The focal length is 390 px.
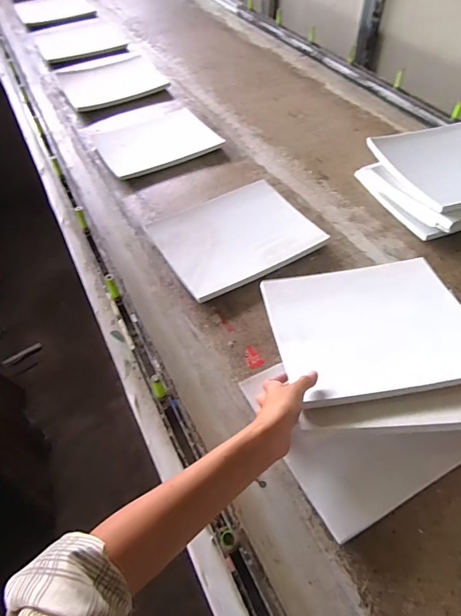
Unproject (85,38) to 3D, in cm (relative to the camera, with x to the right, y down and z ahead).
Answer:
(-52.3, -97.4, 137.4)

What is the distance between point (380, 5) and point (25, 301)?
1790 mm

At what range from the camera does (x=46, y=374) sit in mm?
1559

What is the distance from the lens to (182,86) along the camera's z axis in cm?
112.0

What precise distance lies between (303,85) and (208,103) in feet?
0.94

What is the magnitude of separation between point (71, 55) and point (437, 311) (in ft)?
4.56

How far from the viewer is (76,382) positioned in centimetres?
157.1

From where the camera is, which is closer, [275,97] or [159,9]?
[275,97]

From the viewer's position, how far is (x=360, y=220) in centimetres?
74.4

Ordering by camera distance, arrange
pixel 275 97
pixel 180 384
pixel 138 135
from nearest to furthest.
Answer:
pixel 180 384
pixel 138 135
pixel 275 97

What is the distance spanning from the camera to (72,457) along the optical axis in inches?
58.48

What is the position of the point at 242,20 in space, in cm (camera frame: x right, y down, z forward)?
(4.4, -107.0, 142.6)

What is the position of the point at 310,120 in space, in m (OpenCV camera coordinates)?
(0.203, -0.478, 0.984)

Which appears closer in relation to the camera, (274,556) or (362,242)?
(274,556)

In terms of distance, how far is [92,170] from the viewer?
0.89 m

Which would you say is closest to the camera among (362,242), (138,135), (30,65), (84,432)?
(362,242)

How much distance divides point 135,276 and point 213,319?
0.562 ft

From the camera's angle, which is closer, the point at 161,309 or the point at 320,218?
the point at 161,309

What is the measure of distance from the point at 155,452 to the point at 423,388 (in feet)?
1.11

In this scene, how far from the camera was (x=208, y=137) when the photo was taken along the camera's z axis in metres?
0.92

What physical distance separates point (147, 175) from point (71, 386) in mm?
1029

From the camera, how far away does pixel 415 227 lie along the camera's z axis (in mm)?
708

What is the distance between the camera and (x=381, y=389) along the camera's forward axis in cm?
47.2
